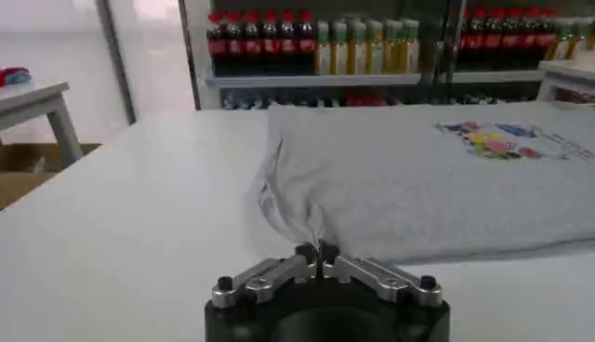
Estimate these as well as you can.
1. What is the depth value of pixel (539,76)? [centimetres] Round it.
About 128 centimetres.
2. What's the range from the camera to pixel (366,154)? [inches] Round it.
15 inches or so.
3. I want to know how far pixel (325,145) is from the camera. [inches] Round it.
Pixel (325,145) sits about 16 inches away.
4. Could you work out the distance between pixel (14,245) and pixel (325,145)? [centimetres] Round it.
The distance is about 33 centimetres.
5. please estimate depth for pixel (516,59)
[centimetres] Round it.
I'd say 129 centimetres.
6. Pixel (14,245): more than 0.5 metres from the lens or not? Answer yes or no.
No
